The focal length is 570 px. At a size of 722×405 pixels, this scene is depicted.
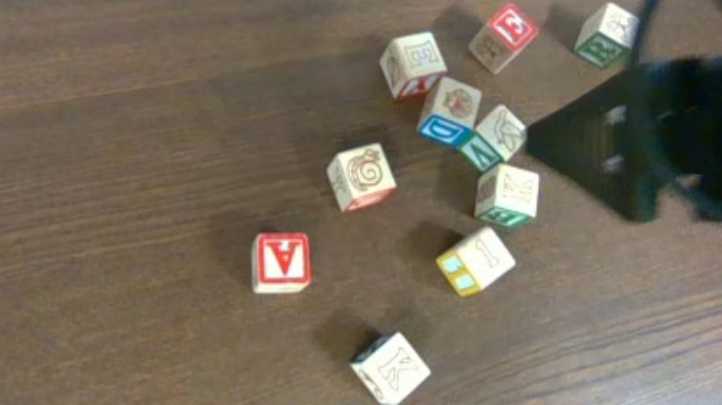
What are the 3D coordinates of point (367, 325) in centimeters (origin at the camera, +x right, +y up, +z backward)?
(0.4, -7.8, -35.7)

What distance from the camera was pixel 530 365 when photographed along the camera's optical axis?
38.0cm

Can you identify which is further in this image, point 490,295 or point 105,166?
point 490,295

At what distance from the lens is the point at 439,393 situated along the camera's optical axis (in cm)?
35.6

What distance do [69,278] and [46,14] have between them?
178 millimetres

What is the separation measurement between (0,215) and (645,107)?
1.108ft

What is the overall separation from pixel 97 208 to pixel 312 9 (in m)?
0.209

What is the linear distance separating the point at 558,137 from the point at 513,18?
0.165m

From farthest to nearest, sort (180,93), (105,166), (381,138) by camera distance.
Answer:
(381,138)
(180,93)
(105,166)

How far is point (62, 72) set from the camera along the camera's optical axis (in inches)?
13.88

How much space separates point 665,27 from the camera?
516mm

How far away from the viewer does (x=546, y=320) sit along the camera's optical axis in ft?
1.294

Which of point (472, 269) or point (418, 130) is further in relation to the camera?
point (418, 130)

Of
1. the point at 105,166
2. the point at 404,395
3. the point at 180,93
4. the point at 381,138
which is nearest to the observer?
the point at 404,395

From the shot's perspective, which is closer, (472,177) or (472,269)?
(472,269)

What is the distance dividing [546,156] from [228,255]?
0.625 feet

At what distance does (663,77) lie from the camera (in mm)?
247

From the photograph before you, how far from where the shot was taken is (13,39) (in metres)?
0.350

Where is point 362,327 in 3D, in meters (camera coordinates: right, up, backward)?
(0.001, -0.079, -0.356)

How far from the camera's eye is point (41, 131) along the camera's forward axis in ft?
1.106

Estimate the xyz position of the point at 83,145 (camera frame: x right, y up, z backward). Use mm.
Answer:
(-173, 36, -342)

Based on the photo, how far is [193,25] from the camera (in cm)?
39.0

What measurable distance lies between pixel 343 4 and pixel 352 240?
18.0 cm
